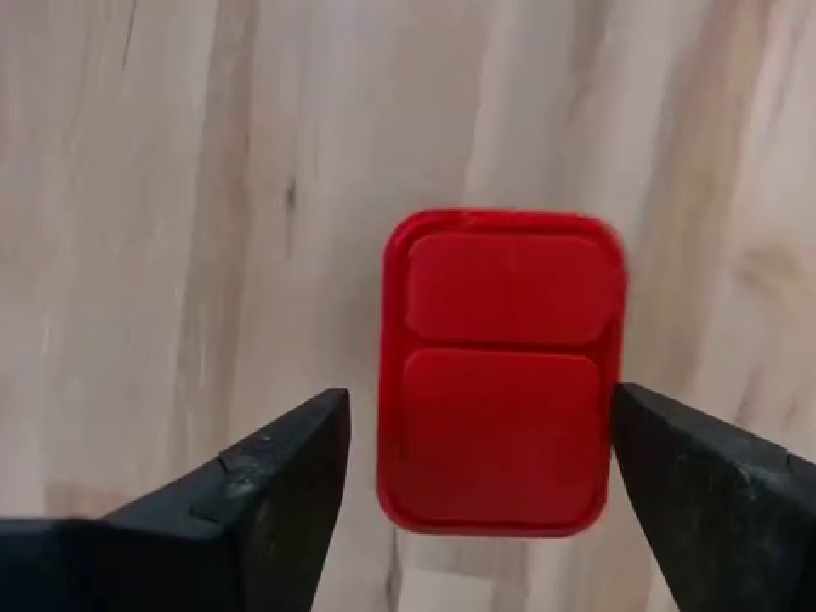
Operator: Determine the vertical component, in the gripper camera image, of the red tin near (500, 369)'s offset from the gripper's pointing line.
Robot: 0.4 in up
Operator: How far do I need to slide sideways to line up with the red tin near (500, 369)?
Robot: 0.2 in to the right
